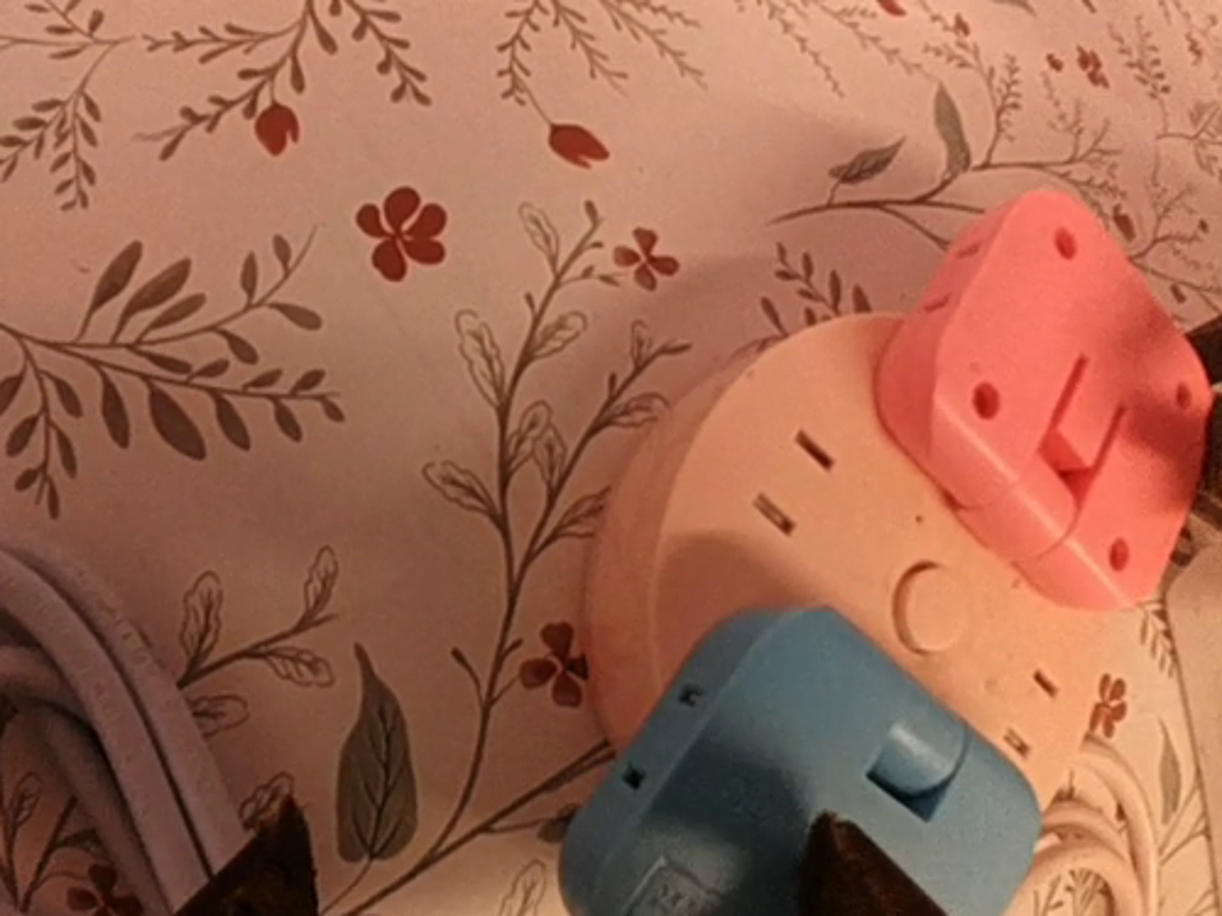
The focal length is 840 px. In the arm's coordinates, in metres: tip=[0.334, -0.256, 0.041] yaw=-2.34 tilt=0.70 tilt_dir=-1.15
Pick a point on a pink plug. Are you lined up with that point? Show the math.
Pink plug: at (1054, 393)
Where the gripper would land, going straight down: (559, 867)
Gap right in the picture ≈ 0.080 m
Gap up in the picture ≈ 0.063 m
Picture right, in the arm's axes = (cos(yaw), sin(yaw)) = (cos(-2.34), sin(-2.34)) = (-0.696, -0.718)
Picture up, in the arm's axes = (-sin(yaw), cos(yaw)) = (0.718, -0.696)
Move = gap right · picture right + gap up · picture up = 0.080 · (-0.696, -0.718) + 0.063 · (0.718, -0.696) = (-0.010, -0.101) m
Goal = tip + move = (0.334, -0.256) + (-0.010, -0.101) = (0.324, -0.357) m
Length of the move = √((-0.010)² + (-0.101)²) = 0.101 m
Lined up (within 0.02 m)? 0.101 ≥ 0.02, so no
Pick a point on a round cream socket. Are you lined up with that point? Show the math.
Round cream socket: at (833, 505)
Where the gripper would land, going straight down: (559, 867)
Gap right in the picture ≈ 0.046 m
Gap up in the picture ≈ 0.047 m
Picture right, in the arm's axes = (cos(yaw), sin(yaw)) = (cos(-2.34), sin(-2.34)) = (-0.696, -0.718)
Picture up, in the arm's axes = (-sin(yaw), cos(yaw)) = (0.718, -0.696)
Move = gap right · picture right + gap up · picture up = 0.046 · (-0.696, -0.718) + 0.047 · (0.718, -0.696) = (0.002, -0.066) m
Goal = tip + move = (0.334, -0.256) + (0.002, -0.066) = (0.336, -0.322) m
Length of the move = √(0.002² + (-0.066)²) = 0.066 m
Lined up (within 0.02 m)? 0.066 ≥ 0.02, so no
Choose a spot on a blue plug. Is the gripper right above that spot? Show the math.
Blue plug: at (797, 836)
Where the gripper would land, going straight down: (559, 867)
Gap right in the picture ≈ 0.028 m
Gap up in the picture ≈ 0.002 m
Picture right, in the arm's axes = (cos(yaw), sin(yaw)) = (cos(-2.34), sin(-2.34)) = (-0.696, -0.718)
Picture up, in the arm's axes = (-sin(yaw), cos(yaw)) = (0.718, -0.696)
Move = gap right · picture right + gap up · picture up = 0.028 · (-0.696, -0.718) + 0.002 · (0.718, -0.696) = (-0.018, -0.021) m
Goal = tip + move = (0.334, -0.256) + (-0.018, -0.021) = (0.316, -0.277) m
Length of the move = √((-0.018)² + (-0.021)²) = 0.028 m
Lined up (within 0.02 m)? 0.028 ≥ 0.02, so no
